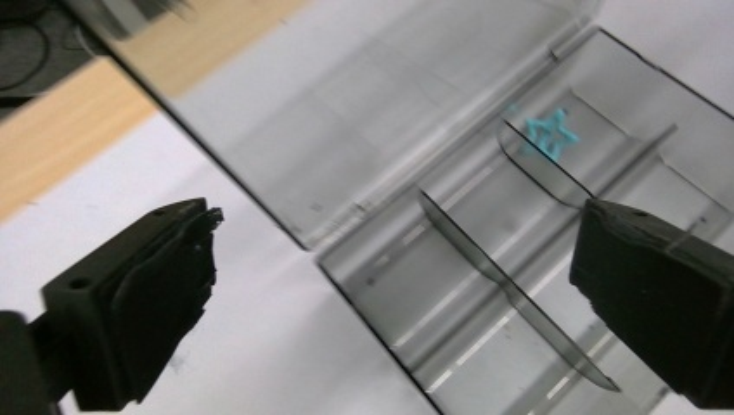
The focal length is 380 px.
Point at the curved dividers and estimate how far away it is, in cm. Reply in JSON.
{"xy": [511, 303], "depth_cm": 18.8}
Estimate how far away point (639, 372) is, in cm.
17.6
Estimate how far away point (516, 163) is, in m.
0.214
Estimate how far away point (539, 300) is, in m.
0.188
